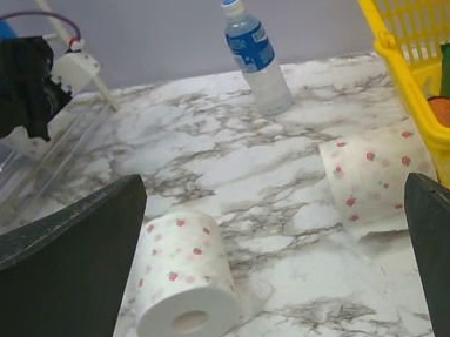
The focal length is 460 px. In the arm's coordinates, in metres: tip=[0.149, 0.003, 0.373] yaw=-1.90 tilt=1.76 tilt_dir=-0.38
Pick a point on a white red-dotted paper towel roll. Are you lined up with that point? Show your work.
White red-dotted paper towel roll: pixel (186, 298)
Going straight down, the gripper lands: below the picture
Gap right in the picture ~ -0.193 m
Gap up in the picture ~ 0.151 m
Picture right, in the arm's axes = (cos(yaw), sin(yaw)) = (cos(-1.90), sin(-1.90)) = (-0.323, -0.946)
Picture up, in the arm's axes = (-sin(yaw), cos(yaw)) = (0.946, -0.323)
Move = gap right * picture right + gap up * picture up = -0.193 * (-0.323, -0.946) + 0.151 * (0.946, -0.323) = (0.205, 0.134) m
Goal = tip + move = (0.149, 0.003) + (0.205, 0.134) = (0.354, 0.137) m
Distance to move = sqrt(0.205**2 + 0.134**2) = 0.245 m
Lined up (within 0.02 m)? 0.245 >= 0.02, so no
